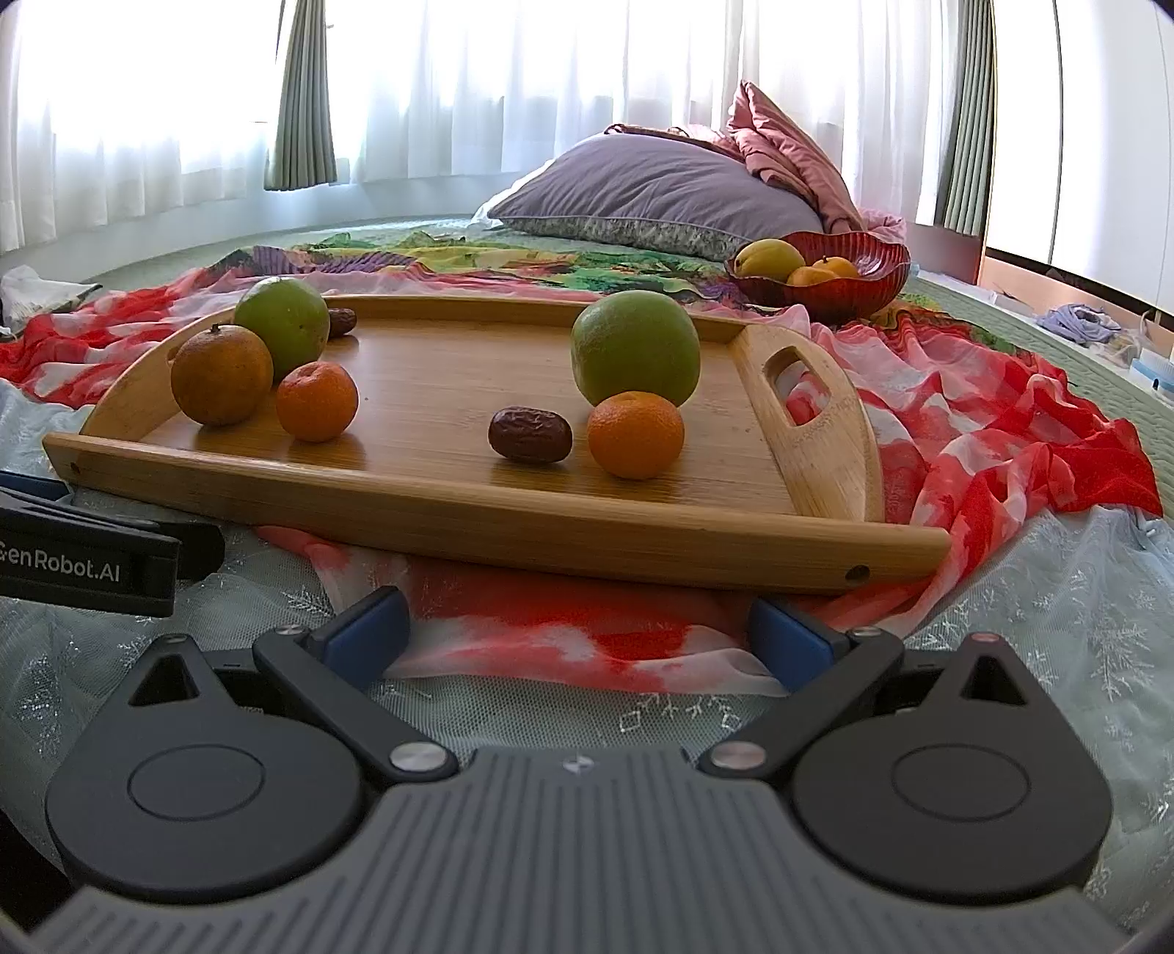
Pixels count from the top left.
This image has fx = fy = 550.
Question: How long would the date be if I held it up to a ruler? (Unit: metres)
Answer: 0.032 meters.

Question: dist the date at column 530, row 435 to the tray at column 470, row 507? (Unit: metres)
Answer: 0.054 meters.

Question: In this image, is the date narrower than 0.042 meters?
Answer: Yes.

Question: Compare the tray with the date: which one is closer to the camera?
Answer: The tray.

